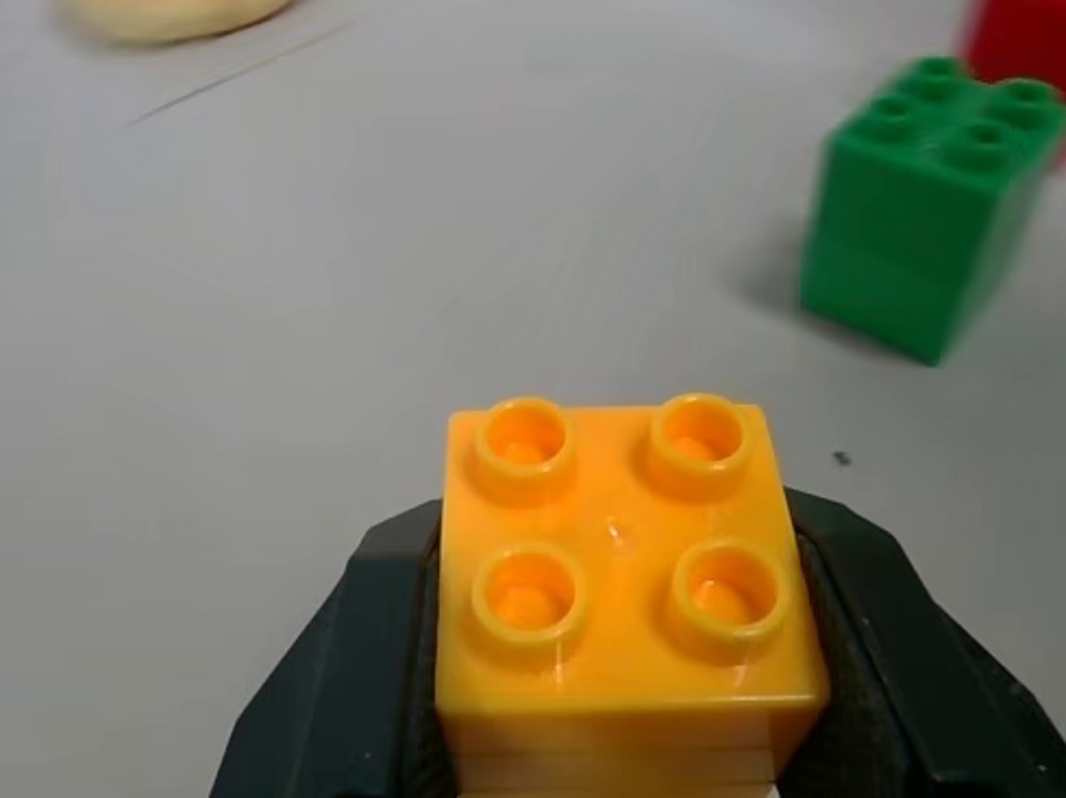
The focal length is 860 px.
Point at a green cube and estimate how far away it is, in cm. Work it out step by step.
Position in the image: (936, 170)
Endpoints: (862, 331), (972, 80)
Span in the image = √((972 − 862)² + (331 − 80)²) = 274 px
True span ≈ 4.6 cm
Depth = focal length × true span ÷ span in the image = 860 × 4.6 ÷ 274 = 14.4 cm
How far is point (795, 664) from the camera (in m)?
0.070
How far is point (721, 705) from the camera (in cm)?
6.8
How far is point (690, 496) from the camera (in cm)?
7.9
